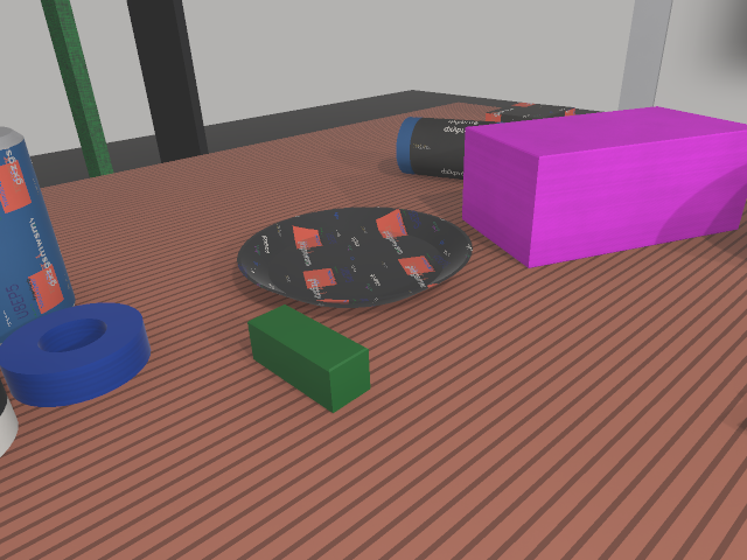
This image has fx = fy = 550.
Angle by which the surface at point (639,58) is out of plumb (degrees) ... 0
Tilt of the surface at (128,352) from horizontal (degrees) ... 89
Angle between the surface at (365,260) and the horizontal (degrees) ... 0
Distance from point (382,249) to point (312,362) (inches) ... 6.7
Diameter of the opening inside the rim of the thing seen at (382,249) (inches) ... 6.1
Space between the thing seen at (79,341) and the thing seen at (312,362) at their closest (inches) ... 2.2
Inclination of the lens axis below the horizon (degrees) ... 27
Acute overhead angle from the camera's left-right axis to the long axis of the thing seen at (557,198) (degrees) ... 18
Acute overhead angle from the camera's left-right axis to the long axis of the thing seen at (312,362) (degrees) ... 45
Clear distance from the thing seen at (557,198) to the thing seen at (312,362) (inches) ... 6.4
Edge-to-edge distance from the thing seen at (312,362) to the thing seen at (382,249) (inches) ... 0.8
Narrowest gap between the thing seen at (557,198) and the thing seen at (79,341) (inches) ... 9.5
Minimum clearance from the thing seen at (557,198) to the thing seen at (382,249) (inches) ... 1.1
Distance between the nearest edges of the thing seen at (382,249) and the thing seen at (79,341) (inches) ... 2.6
